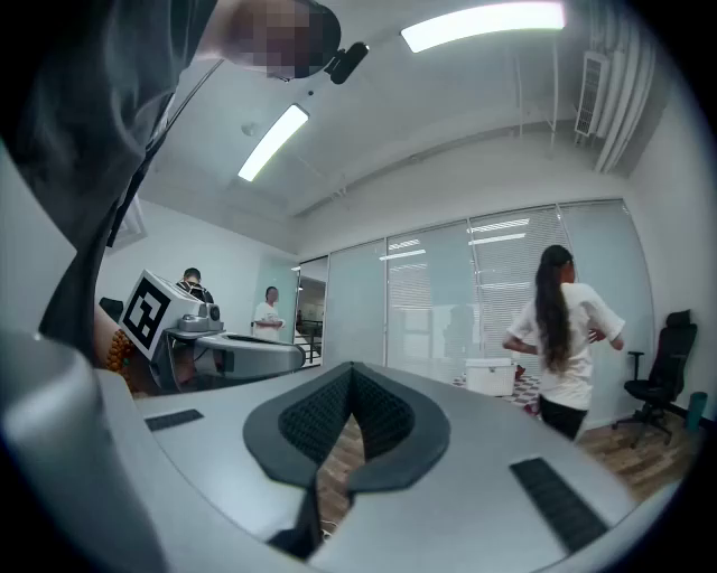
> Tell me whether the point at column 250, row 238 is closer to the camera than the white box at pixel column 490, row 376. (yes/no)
no
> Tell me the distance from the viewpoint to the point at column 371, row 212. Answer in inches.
102.8 inches
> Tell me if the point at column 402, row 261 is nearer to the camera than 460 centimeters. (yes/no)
yes
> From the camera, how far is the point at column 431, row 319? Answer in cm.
180.3 centimeters
